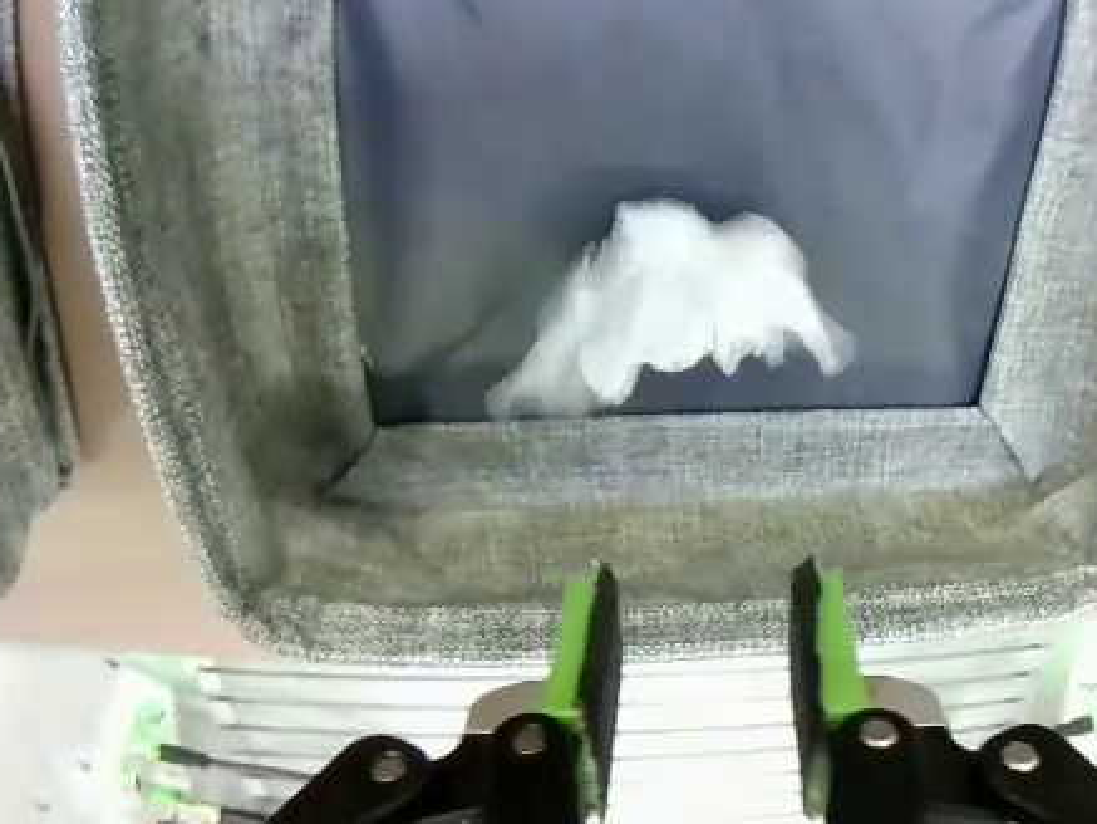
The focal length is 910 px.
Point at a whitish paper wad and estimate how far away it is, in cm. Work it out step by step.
Pixel: (679, 307)
Endpoints: (644, 201), (671, 372)
Span in pixels = sqrt((671 - 644)^2 + (372 - 201)^2) = 173 px
Physical span: about 5.4 cm
Depth = focal length * physical span / span in pixels = 910 * 5.4 / 173 = 28.4 cm
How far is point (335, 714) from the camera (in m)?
0.56
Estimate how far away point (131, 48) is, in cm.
16.3
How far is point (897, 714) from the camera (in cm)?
10.7
